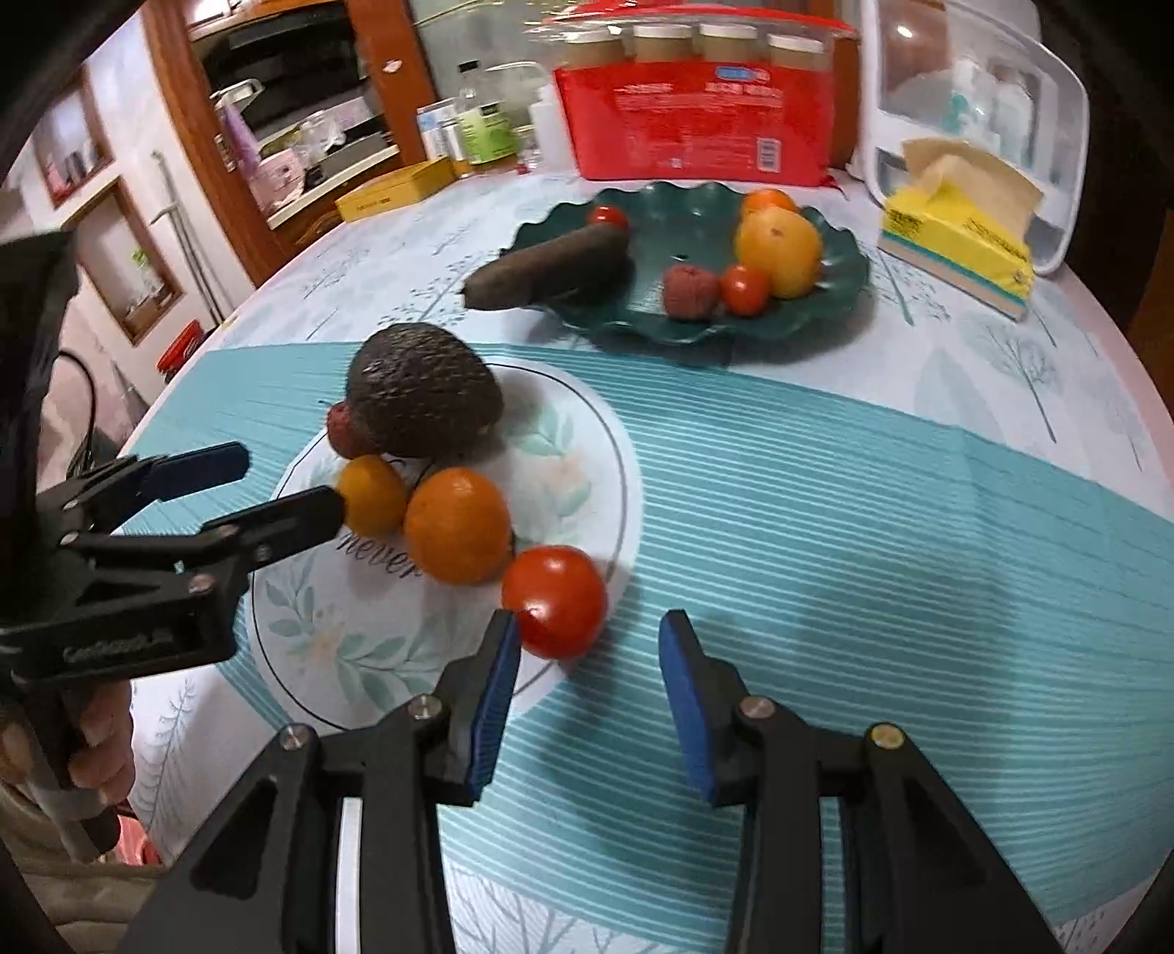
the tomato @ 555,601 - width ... 32 mm.
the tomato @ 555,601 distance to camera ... 127 mm.
